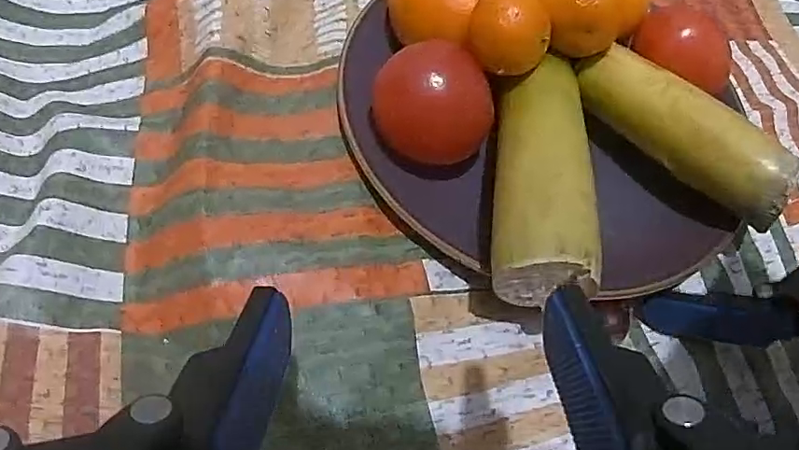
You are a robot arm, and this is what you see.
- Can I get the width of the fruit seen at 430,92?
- About 4.4 cm.
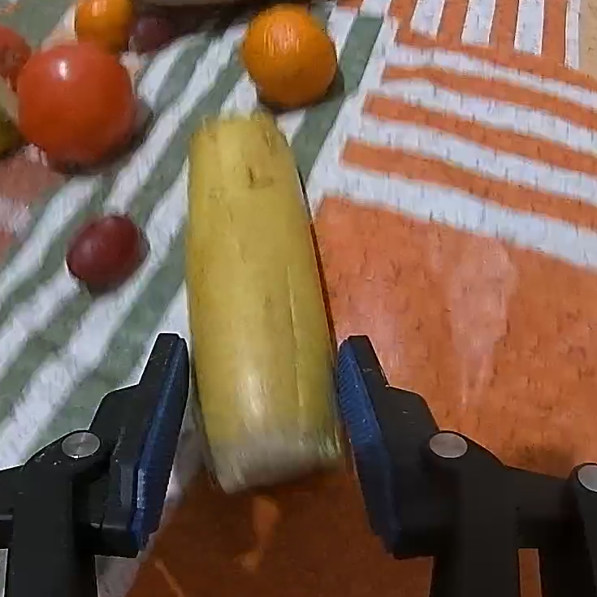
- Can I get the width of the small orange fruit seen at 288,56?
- About 3.2 cm.
